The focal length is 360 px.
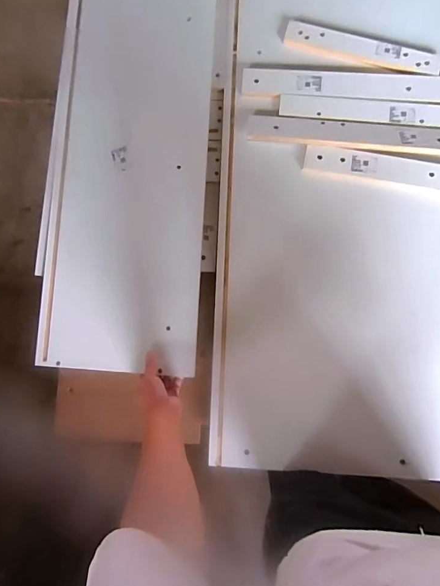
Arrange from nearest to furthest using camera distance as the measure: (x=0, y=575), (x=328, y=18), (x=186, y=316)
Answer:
(x=186, y=316)
(x=328, y=18)
(x=0, y=575)

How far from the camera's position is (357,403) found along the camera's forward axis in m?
0.826

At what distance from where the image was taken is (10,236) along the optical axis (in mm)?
1406

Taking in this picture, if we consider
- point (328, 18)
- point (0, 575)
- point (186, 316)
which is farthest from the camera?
point (0, 575)

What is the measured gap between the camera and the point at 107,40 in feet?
2.529

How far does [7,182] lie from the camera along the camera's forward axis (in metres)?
1.366

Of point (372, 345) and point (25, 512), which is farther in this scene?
point (25, 512)

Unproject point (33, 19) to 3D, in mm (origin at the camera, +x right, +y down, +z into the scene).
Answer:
(-810, -1191, 1466)

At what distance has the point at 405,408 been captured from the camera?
0.826 m

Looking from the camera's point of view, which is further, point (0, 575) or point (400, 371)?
point (0, 575)

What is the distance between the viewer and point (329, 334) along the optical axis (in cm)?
85.1

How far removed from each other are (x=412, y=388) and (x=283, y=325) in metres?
0.314

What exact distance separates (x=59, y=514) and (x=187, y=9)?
1638 millimetres

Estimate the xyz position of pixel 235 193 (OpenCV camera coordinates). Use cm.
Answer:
(3.5, -22.4, 79.6)

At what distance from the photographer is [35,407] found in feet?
4.928

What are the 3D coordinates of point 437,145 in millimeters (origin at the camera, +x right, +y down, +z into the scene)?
(462, -316, 766)

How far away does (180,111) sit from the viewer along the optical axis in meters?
0.764

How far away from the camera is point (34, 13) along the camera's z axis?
1458mm

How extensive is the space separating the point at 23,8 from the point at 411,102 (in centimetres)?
163.6

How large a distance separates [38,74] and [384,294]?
5.438 feet

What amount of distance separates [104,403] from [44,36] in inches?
62.52

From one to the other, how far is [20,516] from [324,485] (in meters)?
1.213

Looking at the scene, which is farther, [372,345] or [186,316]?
[372,345]
